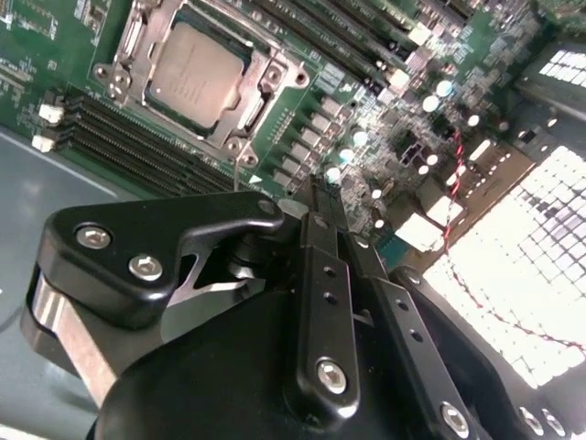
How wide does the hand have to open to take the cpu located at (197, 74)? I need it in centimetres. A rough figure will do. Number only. 4
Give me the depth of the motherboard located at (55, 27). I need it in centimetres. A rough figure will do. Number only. 19
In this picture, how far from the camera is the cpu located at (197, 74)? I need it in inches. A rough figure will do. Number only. 7
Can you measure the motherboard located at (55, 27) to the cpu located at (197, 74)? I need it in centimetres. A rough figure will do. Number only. 8
